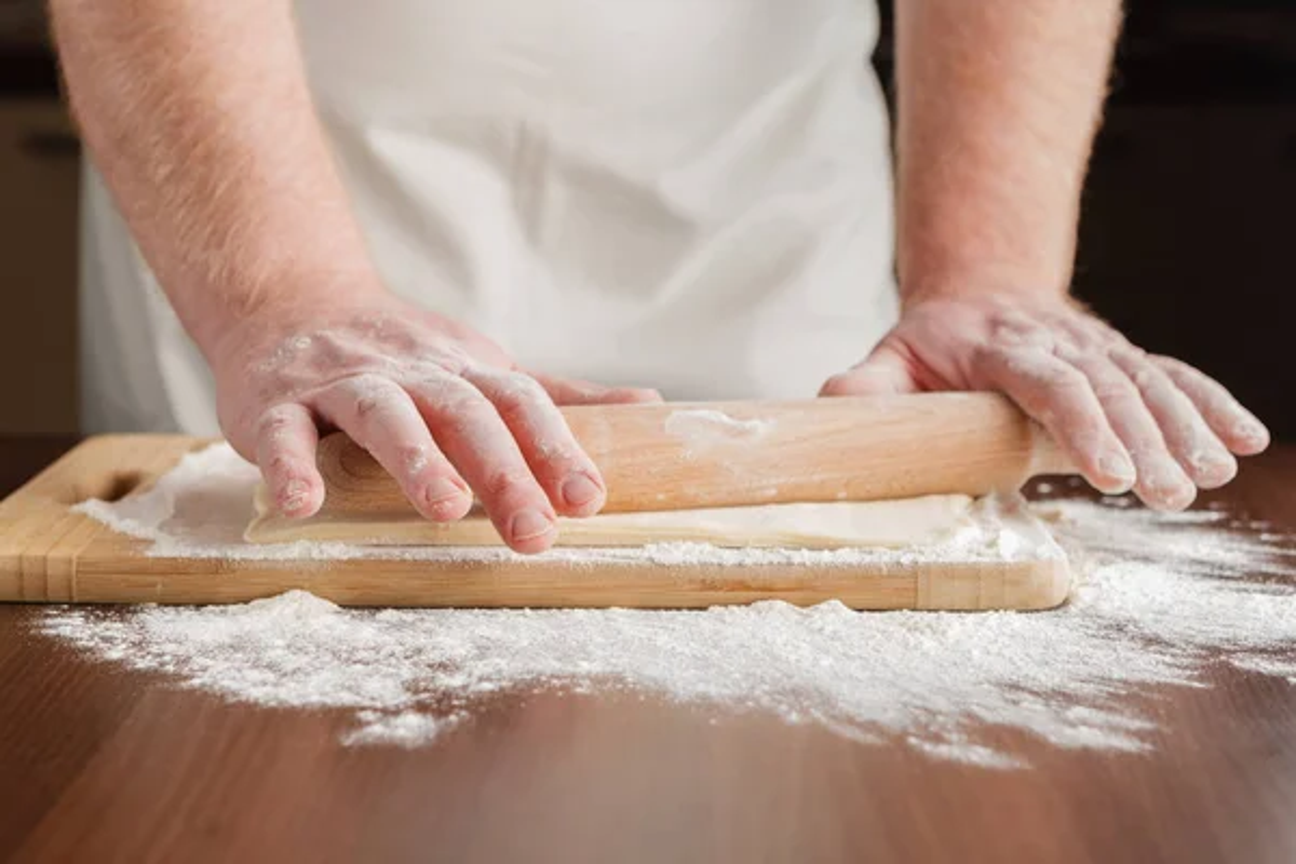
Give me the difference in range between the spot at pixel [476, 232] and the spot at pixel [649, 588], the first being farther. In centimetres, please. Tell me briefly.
29.6 cm farther.

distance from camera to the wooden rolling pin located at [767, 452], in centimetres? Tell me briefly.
Looks like 85.5 cm.

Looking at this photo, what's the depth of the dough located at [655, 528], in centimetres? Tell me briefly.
The dough located at [655, 528] sits about 82.5 cm away.

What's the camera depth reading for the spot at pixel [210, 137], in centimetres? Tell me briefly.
Roughly 93.2 cm from the viewpoint.

